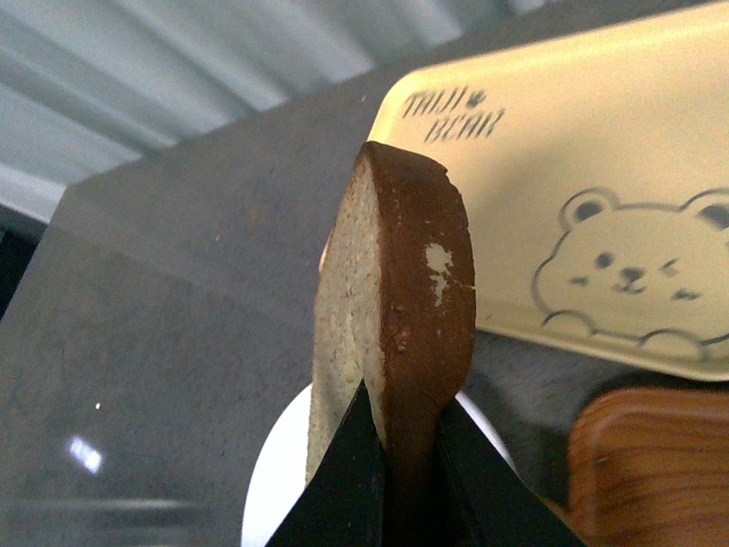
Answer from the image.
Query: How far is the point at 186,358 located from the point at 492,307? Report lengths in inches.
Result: Estimated: 13.3 in.
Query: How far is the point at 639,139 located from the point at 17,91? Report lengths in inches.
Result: Estimated: 31.8 in.
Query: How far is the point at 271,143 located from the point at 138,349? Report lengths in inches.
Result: Estimated: 11.7 in.
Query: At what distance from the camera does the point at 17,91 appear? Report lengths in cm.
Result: Maybe 66.4 cm.
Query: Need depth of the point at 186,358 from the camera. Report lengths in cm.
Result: Estimated at 47.6 cm.
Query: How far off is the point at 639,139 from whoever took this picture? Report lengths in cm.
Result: It's about 26.1 cm away.
